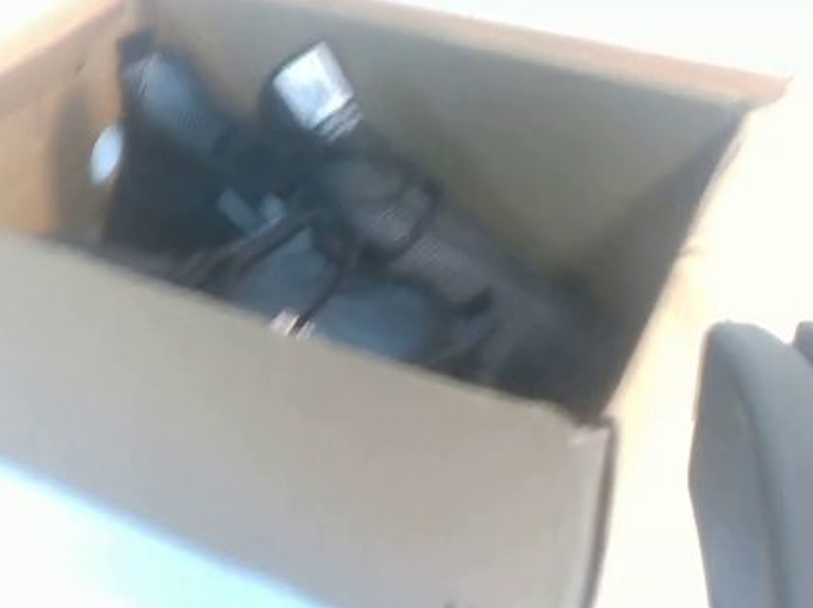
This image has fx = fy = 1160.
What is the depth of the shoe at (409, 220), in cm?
49.4
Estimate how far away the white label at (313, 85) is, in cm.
51.9
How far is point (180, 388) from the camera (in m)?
0.419
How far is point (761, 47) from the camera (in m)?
0.744
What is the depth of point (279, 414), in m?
0.402
